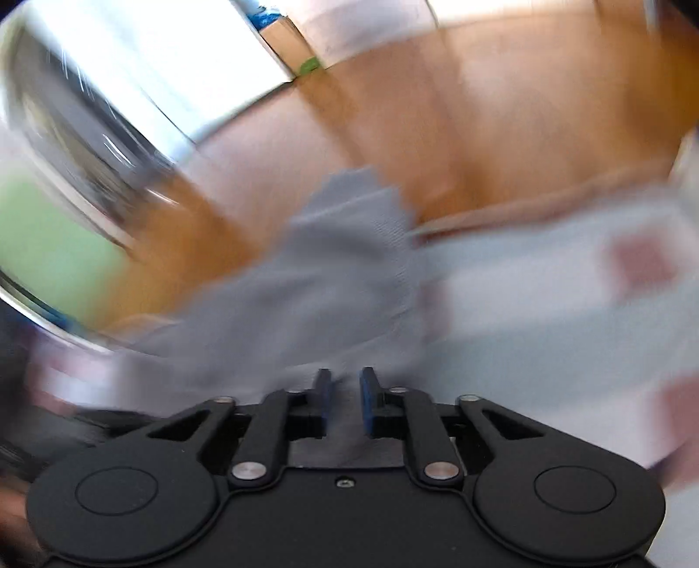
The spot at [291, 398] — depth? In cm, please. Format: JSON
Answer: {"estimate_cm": 9.6}
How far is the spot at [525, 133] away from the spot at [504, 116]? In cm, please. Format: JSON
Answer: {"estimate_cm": 5.3}
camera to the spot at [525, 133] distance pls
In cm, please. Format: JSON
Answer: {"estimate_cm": 28.4}
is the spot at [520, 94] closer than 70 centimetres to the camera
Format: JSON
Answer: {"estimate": true}
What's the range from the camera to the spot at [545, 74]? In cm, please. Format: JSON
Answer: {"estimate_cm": 32.1}
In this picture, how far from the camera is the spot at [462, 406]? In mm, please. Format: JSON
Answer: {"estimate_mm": 85}
